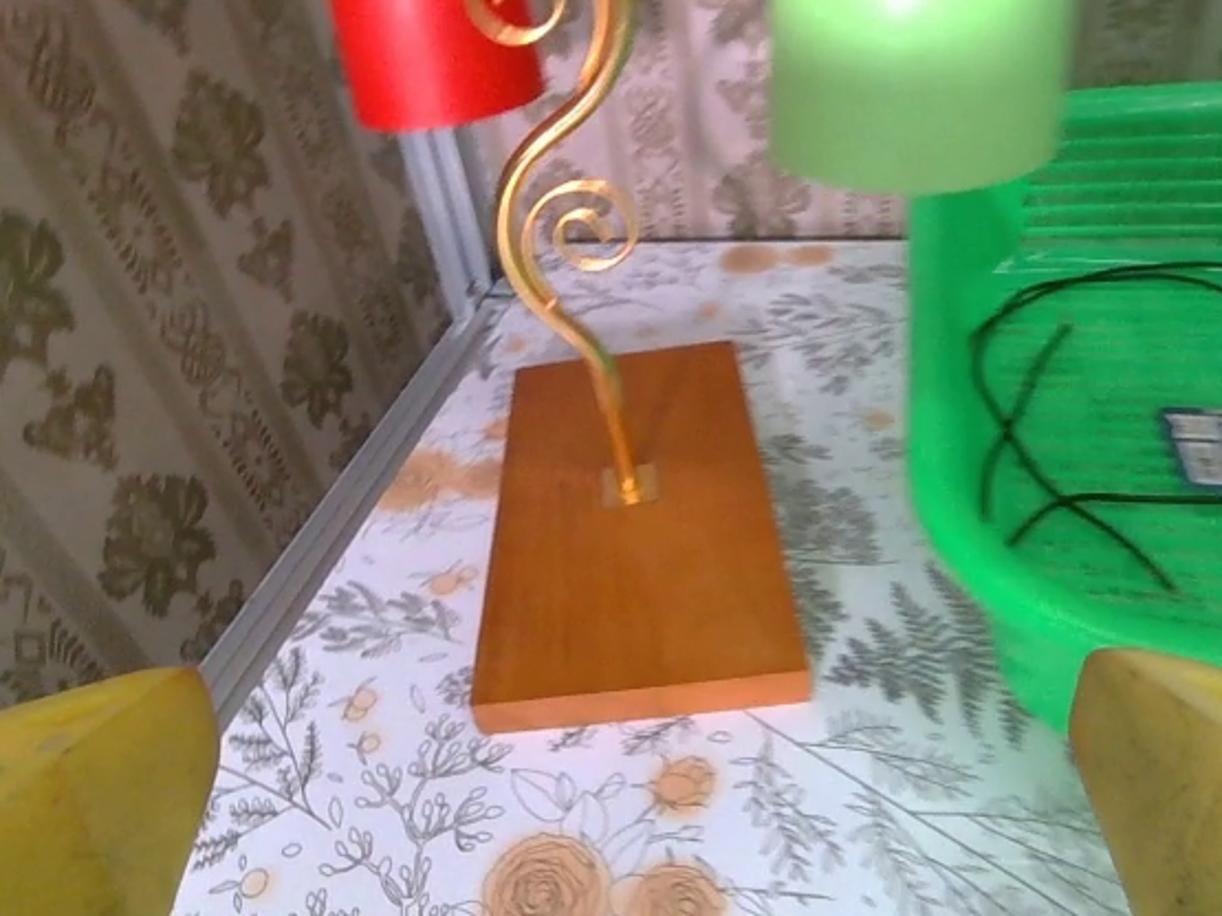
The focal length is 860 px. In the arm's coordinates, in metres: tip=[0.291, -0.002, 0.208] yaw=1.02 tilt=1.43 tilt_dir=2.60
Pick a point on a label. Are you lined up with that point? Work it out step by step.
Label: at (1220, 452)
Spot straight below the gripper: below the image
Gap right in the image ≈ 0.230 m
Gap up in the image ≈ 0.224 m
Image right, in the arm's axes = (cos(yaw), sin(yaw)) = (cos(1.02), sin(1.02)) = (0.523, 0.852)
Image up, in the arm's axes = (-sin(yaw), cos(yaw)) = (-0.852, 0.523)
Move = gap right × image right + gap up × image up = 0.230 × (0.523, 0.852) + 0.224 × (-0.852, 0.523) = (-0.071, 0.313) m
New position = tip + move = (0.291, -0.002) + (-0.071, 0.313) = (0.220, 0.311) m
Distance to move = √((-0.071)² + 0.313²) = 0.321 m
Lined up (within 0.02 m)? 0.321 ≥ 0.02, so no
